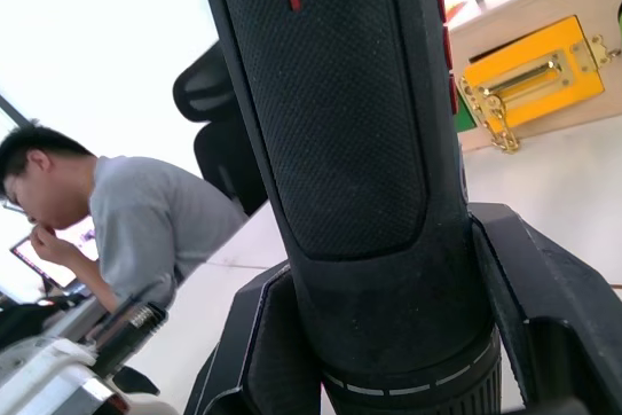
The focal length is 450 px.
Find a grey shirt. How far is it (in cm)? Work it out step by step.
Position in the image: (160, 219)
Opposite edges: (100, 266), (188, 173)
Span in pixels = √((188 - 100)² + (266 - 173)²) = 128 px
Physical span ≈ 27.1 cm
Depth = focal length · physical span / span in pixels = 450 · 27.1 / 128 = 95.3 cm
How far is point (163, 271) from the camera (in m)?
0.94
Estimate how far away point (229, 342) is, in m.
0.07
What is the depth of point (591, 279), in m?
0.06
